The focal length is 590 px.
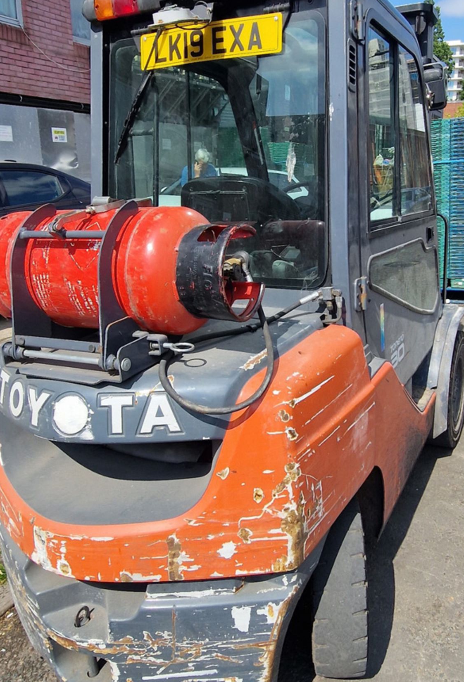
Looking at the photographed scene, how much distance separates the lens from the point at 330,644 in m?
2.13

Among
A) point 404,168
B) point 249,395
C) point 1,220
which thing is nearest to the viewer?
point 249,395

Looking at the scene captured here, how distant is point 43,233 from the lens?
1783 mm

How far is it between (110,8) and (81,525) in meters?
2.13

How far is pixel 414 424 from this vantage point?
2879 millimetres

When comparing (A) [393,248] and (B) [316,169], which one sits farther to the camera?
(A) [393,248]

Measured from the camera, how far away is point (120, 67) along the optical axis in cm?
267

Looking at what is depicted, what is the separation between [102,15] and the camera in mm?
2567

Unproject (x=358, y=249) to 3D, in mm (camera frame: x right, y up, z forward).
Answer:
(498, 360, 2334)

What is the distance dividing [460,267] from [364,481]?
6531mm

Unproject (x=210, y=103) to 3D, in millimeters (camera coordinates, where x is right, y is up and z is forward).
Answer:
(-92, 1044, 2581)

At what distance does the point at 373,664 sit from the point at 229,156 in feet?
7.08

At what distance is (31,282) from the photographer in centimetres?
185

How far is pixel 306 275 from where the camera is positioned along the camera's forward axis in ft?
7.69

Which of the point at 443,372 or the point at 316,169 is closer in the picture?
the point at 316,169

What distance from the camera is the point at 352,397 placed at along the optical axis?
2.04 metres

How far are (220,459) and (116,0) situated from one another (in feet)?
6.61

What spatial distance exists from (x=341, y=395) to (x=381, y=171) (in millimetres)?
1173

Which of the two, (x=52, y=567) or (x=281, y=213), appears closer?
(x=52, y=567)

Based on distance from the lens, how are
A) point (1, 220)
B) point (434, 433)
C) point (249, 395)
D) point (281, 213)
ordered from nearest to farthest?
point (249, 395) < point (1, 220) < point (281, 213) < point (434, 433)

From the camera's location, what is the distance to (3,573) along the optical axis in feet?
9.43

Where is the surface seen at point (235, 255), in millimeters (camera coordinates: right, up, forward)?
(11, 253, 1741)

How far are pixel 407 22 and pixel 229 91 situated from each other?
120 centimetres
